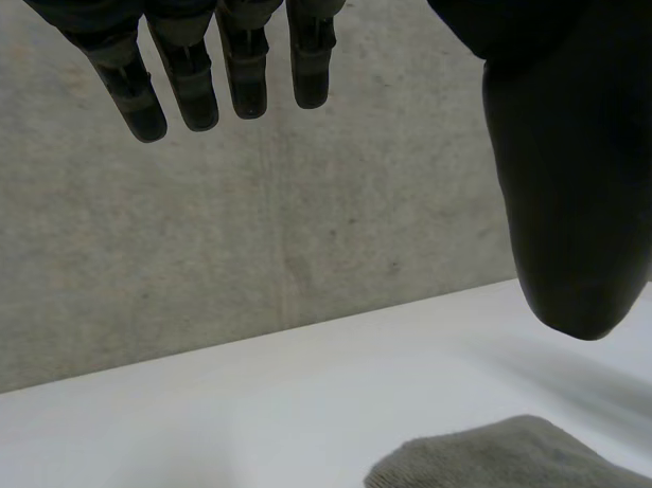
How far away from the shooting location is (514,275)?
0.867 metres

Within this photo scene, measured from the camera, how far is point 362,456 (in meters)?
0.413

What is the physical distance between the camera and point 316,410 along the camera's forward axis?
48.4 cm

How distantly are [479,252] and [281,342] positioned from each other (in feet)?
1.432

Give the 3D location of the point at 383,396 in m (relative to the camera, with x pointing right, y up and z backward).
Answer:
(0.070, -0.187, -0.507)

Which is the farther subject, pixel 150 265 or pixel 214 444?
pixel 150 265

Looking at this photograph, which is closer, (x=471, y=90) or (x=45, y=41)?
(x=45, y=41)

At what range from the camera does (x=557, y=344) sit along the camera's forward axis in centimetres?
60.3

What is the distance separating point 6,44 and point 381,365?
0.639 metres

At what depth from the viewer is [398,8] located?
2.297 ft

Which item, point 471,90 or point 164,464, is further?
point 471,90

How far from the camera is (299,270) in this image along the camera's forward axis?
700 millimetres

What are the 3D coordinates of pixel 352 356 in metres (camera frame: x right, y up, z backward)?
(0.038, -0.164, -0.604)

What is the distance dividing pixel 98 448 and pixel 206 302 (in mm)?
254

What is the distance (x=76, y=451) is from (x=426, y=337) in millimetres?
478

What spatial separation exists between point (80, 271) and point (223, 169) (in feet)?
0.819

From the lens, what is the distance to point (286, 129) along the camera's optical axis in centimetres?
66.2

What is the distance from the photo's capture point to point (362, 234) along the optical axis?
2.401 ft

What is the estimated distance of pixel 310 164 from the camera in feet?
2.239

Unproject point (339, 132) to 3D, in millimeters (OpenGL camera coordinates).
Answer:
(23, 185, -693)

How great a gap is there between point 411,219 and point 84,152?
0.532 metres
